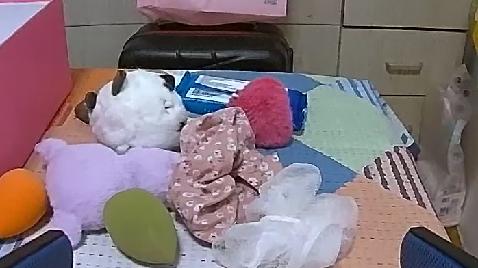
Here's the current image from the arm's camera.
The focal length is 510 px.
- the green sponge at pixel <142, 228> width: 4.2 centimetres.
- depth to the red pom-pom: 42.2 centimetres.
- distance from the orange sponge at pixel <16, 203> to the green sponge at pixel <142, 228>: 9.5 centimetres.
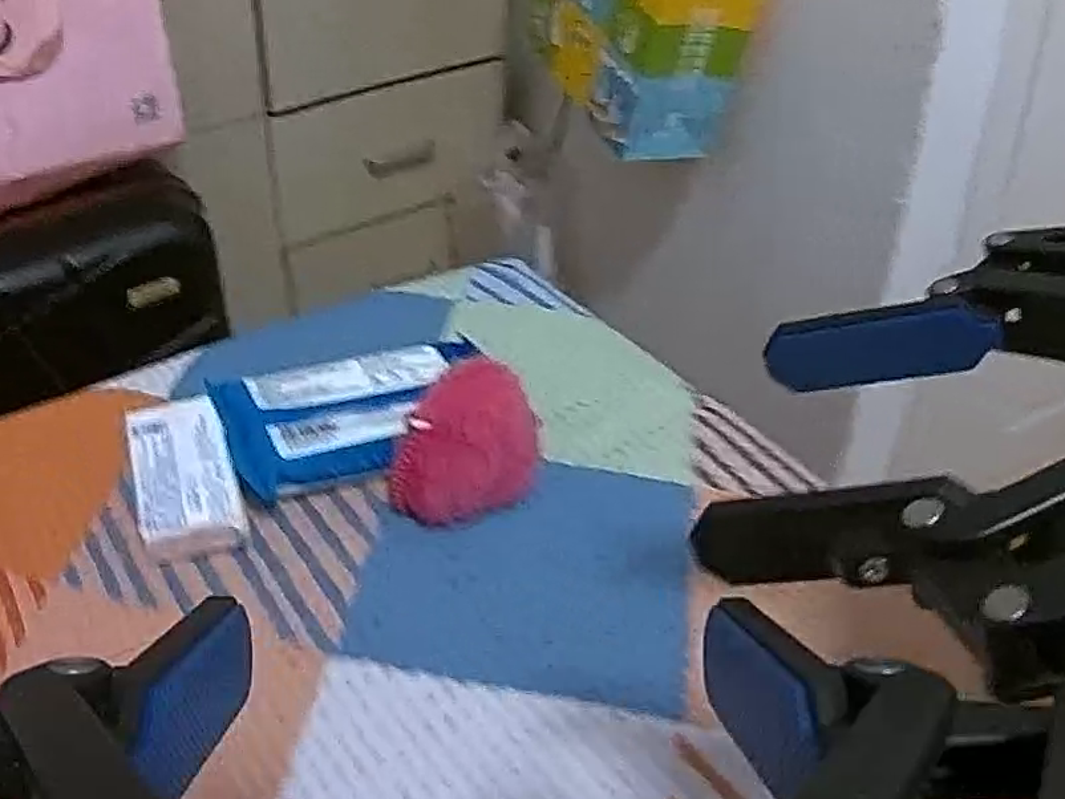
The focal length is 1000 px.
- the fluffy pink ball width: 5.7 centimetres.
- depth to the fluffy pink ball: 37.0 centimetres.
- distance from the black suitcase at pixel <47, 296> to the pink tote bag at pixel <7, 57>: 22.9 centimetres.
